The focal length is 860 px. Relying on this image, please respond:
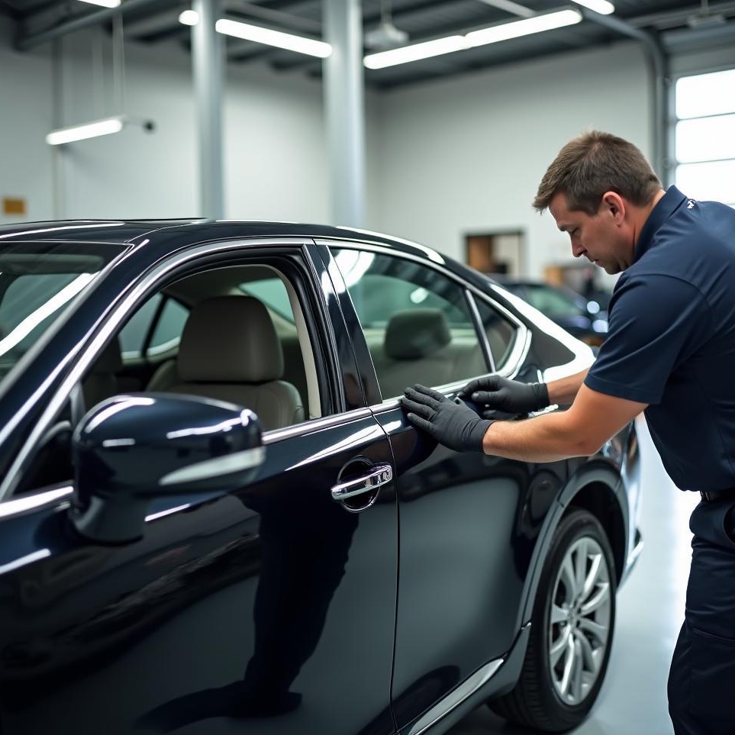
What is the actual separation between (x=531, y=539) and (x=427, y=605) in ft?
1.58

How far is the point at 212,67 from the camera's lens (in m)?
10.3

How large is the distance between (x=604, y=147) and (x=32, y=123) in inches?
506

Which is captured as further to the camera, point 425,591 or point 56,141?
point 56,141

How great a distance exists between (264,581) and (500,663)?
947mm

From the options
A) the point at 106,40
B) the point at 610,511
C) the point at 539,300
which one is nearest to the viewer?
the point at 610,511

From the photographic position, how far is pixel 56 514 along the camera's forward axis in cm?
117

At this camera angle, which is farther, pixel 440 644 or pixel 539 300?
pixel 539 300

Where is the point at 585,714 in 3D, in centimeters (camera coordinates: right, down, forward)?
(65, 104, 258)

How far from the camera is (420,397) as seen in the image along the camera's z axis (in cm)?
192

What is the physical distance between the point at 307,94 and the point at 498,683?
1621 centimetres

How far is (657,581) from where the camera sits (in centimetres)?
379

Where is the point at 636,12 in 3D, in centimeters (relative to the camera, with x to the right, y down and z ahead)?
(413, -545, 1329)

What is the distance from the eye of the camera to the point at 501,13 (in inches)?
530

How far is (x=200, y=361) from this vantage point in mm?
2094

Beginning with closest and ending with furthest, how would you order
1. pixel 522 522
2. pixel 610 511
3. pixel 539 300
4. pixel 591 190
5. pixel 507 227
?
pixel 591 190 → pixel 522 522 → pixel 610 511 → pixel 539 300 → pixel 507 227

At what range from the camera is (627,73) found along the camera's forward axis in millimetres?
14889

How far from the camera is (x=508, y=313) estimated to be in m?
2.51

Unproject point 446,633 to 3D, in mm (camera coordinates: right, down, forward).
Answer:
(176, 590, 1907)

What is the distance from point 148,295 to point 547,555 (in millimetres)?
1331

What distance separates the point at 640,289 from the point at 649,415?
1.08 feet

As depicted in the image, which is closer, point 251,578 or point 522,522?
point 251,578

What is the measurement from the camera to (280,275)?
1.90m
